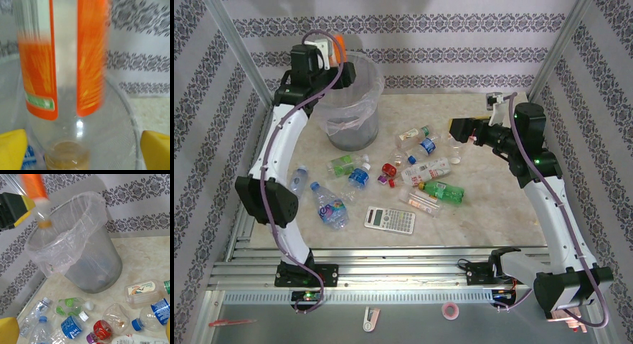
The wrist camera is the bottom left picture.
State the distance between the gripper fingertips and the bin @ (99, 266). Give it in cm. About 40.8 cm.
